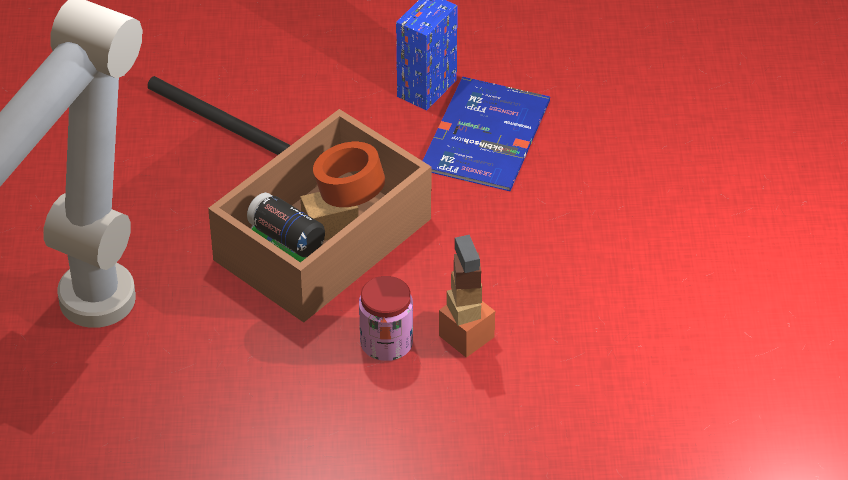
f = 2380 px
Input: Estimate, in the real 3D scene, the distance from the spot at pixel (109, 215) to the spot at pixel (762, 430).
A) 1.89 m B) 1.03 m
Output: B
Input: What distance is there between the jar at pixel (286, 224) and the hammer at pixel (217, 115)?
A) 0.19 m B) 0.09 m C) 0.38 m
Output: C
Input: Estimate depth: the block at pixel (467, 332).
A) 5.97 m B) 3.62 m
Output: B
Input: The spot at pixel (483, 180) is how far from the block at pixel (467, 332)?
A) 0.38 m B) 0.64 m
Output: A
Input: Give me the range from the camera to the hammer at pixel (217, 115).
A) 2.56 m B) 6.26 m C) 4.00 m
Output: C
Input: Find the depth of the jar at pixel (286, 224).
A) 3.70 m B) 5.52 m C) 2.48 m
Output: A
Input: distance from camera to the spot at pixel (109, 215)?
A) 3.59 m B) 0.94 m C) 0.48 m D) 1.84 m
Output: A
